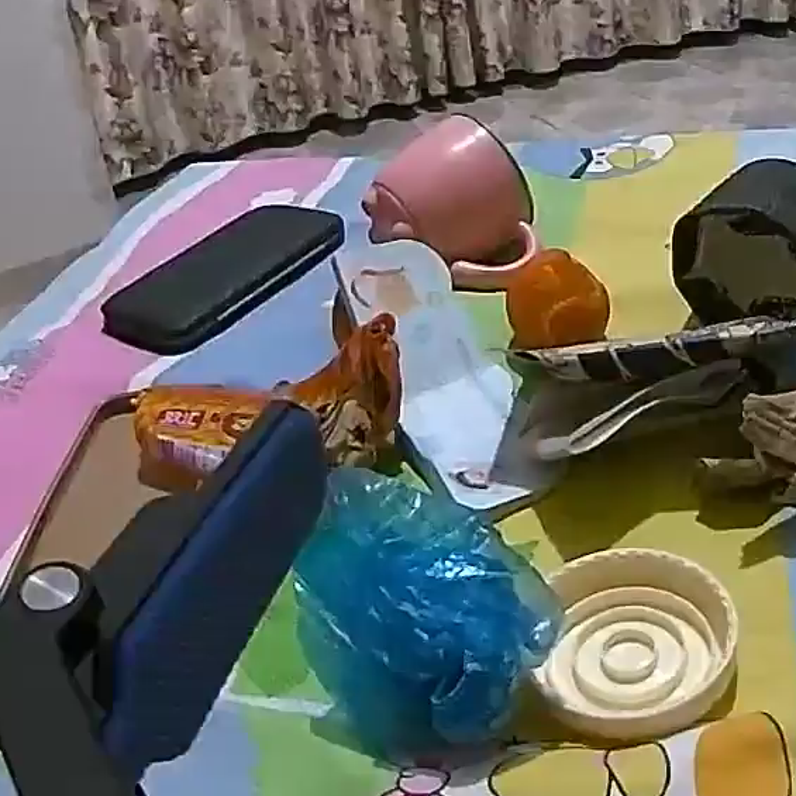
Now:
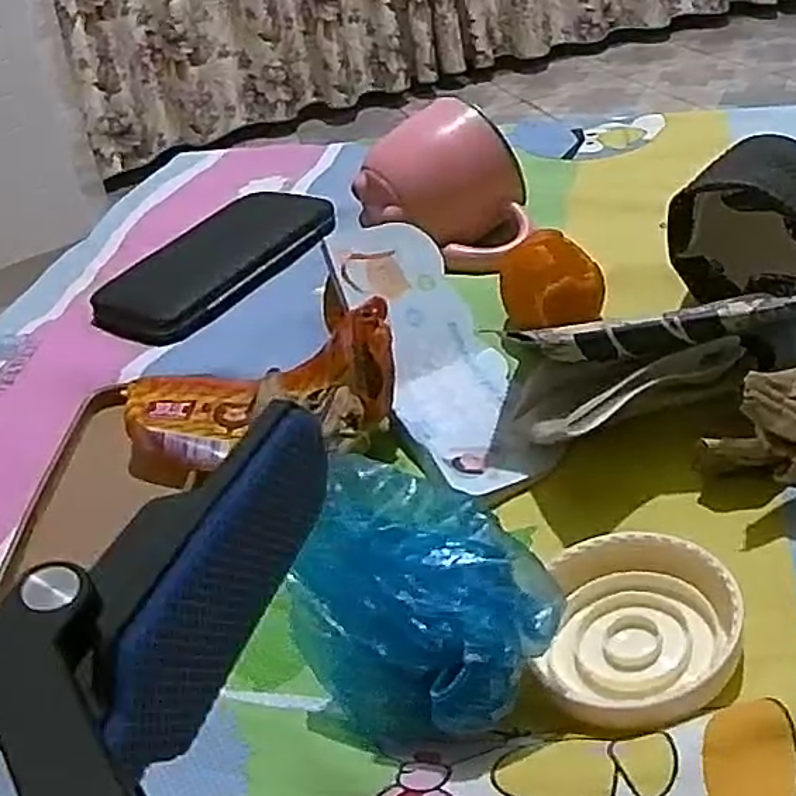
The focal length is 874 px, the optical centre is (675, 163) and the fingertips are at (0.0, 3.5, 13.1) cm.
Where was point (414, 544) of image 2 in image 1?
[419, 556]
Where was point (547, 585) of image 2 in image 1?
[547, 598]
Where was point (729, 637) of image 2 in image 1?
[723, 652]
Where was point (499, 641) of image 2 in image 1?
[499, 652]
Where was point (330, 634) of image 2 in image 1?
[337, 643]
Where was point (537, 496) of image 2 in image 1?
[539, 512]
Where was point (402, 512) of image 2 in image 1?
[407, 525]
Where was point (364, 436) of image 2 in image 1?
[370, 449]
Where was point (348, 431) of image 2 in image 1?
[355, 445]
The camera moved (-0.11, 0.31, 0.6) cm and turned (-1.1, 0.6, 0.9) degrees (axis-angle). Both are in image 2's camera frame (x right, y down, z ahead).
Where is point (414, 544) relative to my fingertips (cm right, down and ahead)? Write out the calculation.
Same point in image 1: (419, 556)
Lens distortion: too large to triangulate
Depth by eye: about 18.0 cm
Right of the camera: about -6.0 cm
Down from the camera: about 8.7 cm
Offset = (right, down, depth) - fingertips = (-6.0, 8.7, 18.0) - (0.0, 3.5, 13.1) = (-6.0, 5.2, 4.9) cm
Between the fingers? no
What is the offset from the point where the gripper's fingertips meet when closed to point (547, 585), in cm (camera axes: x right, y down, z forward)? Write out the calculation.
Same point in image 1: (547, 598)
Lens distortion: too large to triangulate
Depth by eye: about 19.4 cm
Right of the camera: about -3.1 cm
Down from the camera: about 10.3 cm
Offset = (right, down, depth) - fingertips = (-3.1, 10.3, 19.4) - (0.0, 3.5, 13.1) = (-3.1, 6.8, 6.3) cm
Between the fingers? no
